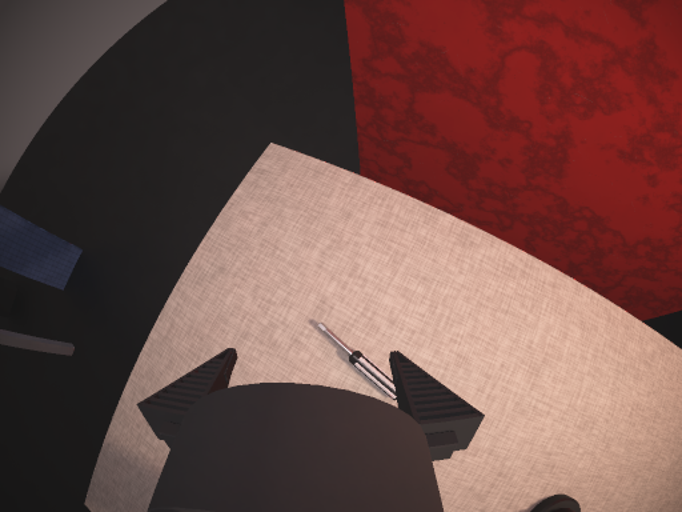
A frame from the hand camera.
Operator: My fingers vs the screwdriver: how far apart, left to right?
Robot: 4.1 cm right, more or less.
Operator: Would you say the spot at <308, 256> is less than 40 cm from the gripper's fingertips? (yes/no)
Robot: Yes
Operator: How far does the hand need to go straight ahead to be even with the screwdriver?
Robot: 14.9 cm or so.
